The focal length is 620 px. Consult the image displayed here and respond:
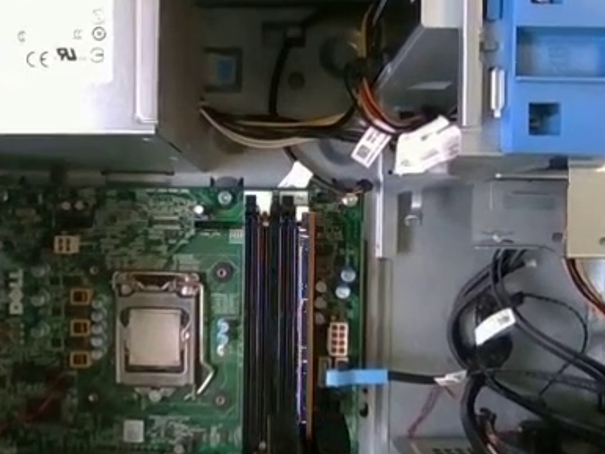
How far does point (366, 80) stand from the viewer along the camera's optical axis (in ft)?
1.039

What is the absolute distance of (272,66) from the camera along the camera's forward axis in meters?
0.370

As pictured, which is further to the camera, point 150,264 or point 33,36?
point 150,264

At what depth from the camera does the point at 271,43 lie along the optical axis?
0.370 m

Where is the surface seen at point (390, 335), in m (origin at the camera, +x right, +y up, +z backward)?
(0.053, -0.066, -0.380)

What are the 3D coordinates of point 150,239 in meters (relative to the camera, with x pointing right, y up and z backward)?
(-0.089, -0.007, -0.356)

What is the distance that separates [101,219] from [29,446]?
0.143 meters

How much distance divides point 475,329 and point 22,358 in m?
0.271

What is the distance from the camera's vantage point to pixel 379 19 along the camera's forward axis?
31.4 centimetres

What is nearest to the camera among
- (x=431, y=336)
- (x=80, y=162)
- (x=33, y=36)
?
(x=33, y=36)

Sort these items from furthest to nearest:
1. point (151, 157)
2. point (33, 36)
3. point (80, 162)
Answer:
1. point (80, 162)
2. point (151, 157)
3. point (33, 36)

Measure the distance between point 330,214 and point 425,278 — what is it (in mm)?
72

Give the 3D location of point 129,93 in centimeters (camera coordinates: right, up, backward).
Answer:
(-6.1, 4.7, -21.6)

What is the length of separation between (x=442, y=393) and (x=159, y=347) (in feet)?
0.564

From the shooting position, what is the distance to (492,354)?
0.351 m

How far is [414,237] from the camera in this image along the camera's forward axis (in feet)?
1.249

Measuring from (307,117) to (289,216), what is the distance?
0.209 feet

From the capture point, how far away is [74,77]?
215mm

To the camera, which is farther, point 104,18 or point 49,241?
point 49,241

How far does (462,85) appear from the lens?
0.215 metres

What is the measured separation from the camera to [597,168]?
0.220m

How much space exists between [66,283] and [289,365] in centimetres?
13.9

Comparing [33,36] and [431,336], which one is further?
[431,336]
